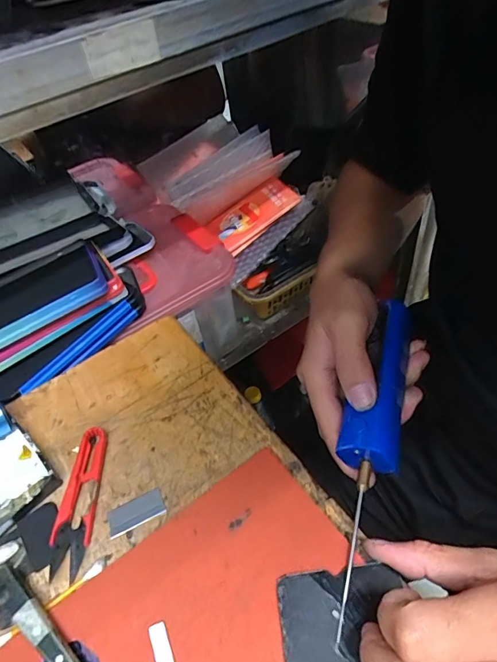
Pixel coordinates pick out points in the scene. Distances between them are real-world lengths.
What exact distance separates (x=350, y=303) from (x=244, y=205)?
1.200ft

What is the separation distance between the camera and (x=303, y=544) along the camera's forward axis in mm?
260

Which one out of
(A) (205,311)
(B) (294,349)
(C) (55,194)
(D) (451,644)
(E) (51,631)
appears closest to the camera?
(D) (451,644)

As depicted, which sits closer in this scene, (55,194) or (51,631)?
(51,631)

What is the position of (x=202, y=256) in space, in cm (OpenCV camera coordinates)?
(-5.5, -9.0, 51.3)

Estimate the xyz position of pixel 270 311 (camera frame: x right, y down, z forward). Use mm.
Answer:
(31, -29, 614)

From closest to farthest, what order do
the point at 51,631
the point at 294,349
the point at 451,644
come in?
the point at 451,644 → the point at 51,631 → the point at 294,349

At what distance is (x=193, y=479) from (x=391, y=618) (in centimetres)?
15.7

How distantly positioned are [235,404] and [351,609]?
15.7cm

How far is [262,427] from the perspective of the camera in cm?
32.0

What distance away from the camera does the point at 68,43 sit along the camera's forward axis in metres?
0.244

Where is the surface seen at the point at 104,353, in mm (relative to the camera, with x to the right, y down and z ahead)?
(-133, 21, 390)

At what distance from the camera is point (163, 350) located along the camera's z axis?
38.3 cm

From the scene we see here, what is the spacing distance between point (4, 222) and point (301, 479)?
19.04 inches

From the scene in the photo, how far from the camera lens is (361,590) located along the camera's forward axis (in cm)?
23.5

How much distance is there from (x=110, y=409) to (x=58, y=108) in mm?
221

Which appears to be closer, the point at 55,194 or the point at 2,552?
the point at 2,552

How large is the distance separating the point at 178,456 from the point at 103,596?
0.096 m

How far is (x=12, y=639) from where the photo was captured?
0.246 m

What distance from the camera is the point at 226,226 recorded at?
61.0 cm

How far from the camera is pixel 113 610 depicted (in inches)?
9.76

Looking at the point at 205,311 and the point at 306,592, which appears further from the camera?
the point at 205,311

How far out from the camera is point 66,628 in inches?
9.63
